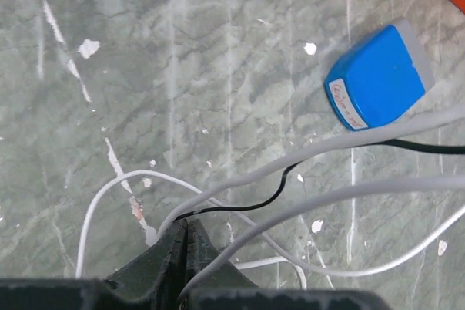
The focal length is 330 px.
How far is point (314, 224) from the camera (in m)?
0.181
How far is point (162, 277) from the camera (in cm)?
8.2
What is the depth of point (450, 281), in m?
0.224
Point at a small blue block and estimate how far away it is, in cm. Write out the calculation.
Pixel: (380, 76)
Edge pixels: (332, 104), (425, 54)
Size in pixels = √((425 - 332)² + (104 - 54)²) = 106 px
True size ≈ 5.7 cm
Distance from the camera = focal length × true size / size in pixels = 330 × 5.7 / 106 = 17.7 cm
